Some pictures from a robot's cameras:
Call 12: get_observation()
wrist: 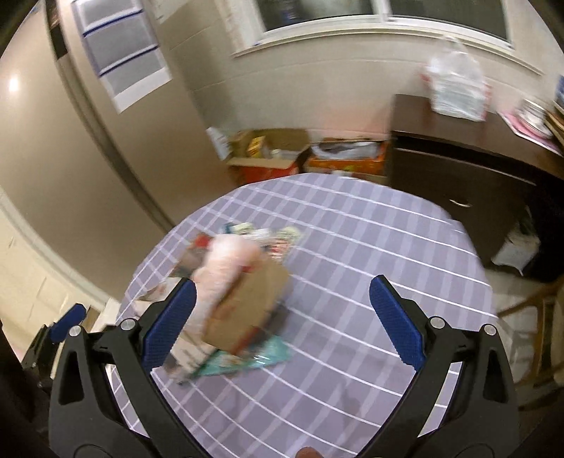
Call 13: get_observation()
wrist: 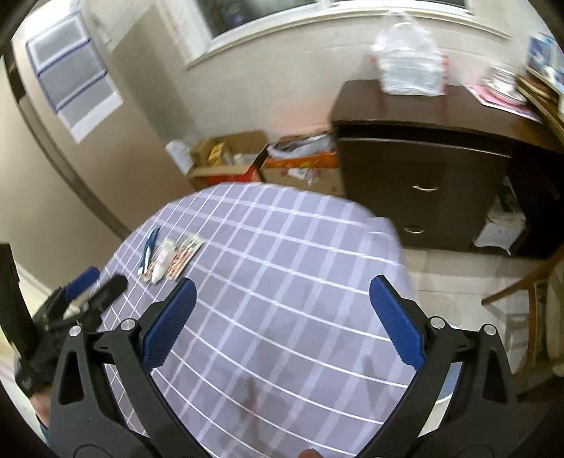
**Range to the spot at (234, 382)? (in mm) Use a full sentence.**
From where the picture was taken, the spot at (234, 382) is about 165 mm away.

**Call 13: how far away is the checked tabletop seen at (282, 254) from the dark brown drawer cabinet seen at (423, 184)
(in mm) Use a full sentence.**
distance from the dark brown drawer cabinet seen at (423, 184) to the checked tabletop seen at (282, 254) is roughly 565 mm

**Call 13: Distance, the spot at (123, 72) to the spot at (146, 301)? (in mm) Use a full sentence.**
The spot at (123, 72) and the spot at (146, 301) are 1758 mm apart.

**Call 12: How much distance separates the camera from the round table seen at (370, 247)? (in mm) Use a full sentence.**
The picture puts the round table seen at (370, 247) at a depth of 263 mm.

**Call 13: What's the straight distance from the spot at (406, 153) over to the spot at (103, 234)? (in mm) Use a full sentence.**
The straight-line distance between the spot at (406, 153) and the spot at (103, 234) is 1163 mm.

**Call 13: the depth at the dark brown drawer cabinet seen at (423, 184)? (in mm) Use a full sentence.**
The dark brown drawer cabinet seen at (423, 184) has a depth from the camera of 574 mm.

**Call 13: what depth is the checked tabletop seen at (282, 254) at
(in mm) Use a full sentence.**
The depth of the checked tabletop seen at (282, 254) is 249 mm.

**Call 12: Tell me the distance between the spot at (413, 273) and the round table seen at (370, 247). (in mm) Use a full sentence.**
The 3D distance between the spot at (413, 273) and the round table seen at (370, 247) comes to 67 mm.

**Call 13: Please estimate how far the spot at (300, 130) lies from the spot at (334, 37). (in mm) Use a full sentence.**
distance from the spot at (300, 130) to the spot at (334, 37) is roughly 548 mm

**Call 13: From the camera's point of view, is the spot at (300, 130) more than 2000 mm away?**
No

